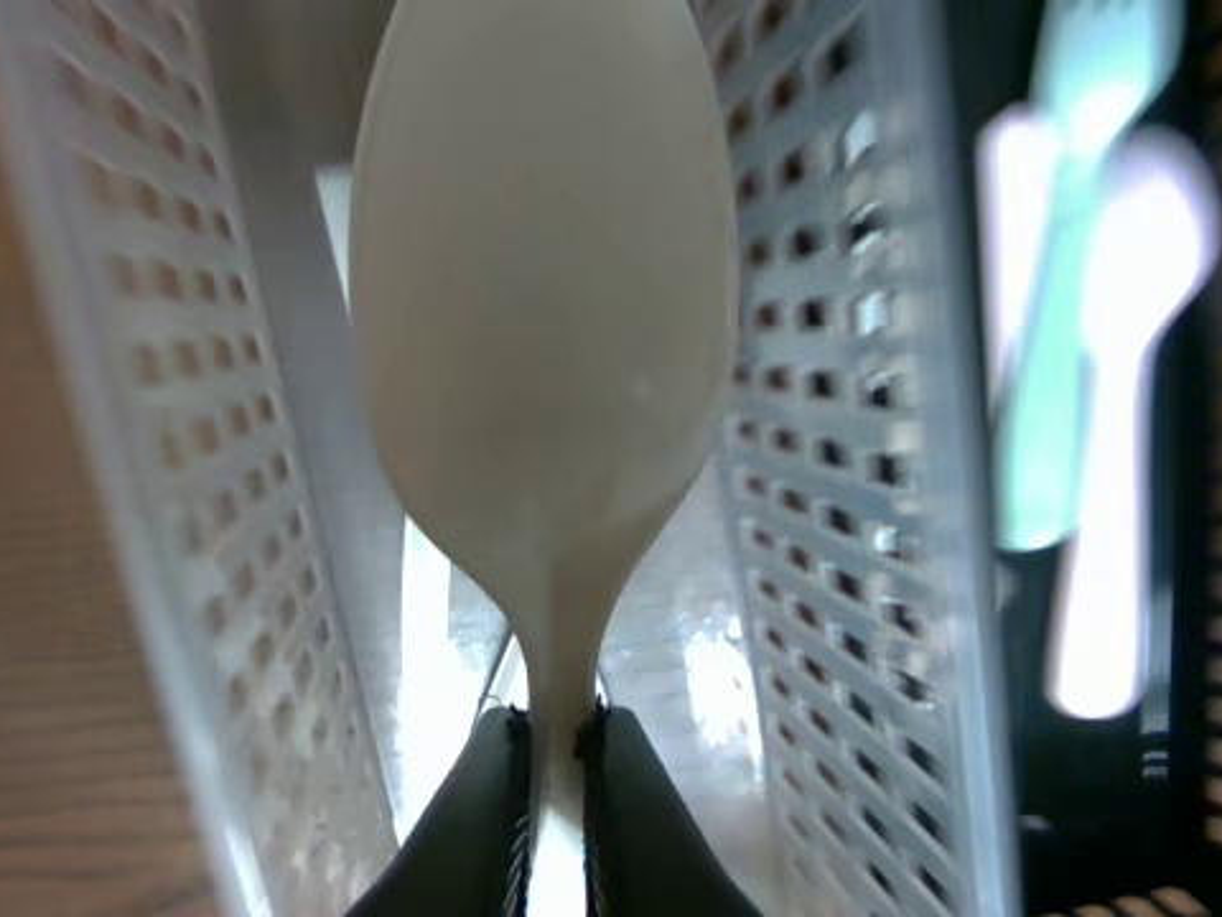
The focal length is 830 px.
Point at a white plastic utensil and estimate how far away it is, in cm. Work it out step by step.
Pixel: (1159, 230)
Endpoints: (1072, 713), (1175, 134)
Size in the image = sqrt((1175 - 1072)^2 + (713 - 134)^2) = 588 px
Actual size: about 15.6 cm
Distance = focal length * actual size / size in the image = 830 * 15.6 / 588 = 22.0 cm
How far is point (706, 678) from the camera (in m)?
0.224
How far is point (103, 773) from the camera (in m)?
0.207
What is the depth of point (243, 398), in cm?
19.4
